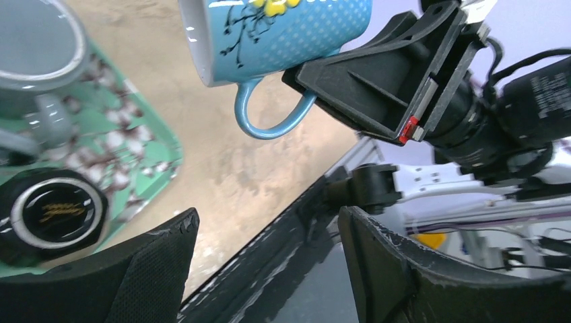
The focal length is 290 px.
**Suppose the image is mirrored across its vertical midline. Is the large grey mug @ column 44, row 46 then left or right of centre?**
Right.

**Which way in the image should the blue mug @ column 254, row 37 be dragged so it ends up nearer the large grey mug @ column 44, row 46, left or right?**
Left.

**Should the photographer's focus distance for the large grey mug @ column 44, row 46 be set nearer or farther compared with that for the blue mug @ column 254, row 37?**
Farther.

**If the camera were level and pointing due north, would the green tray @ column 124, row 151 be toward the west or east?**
West.

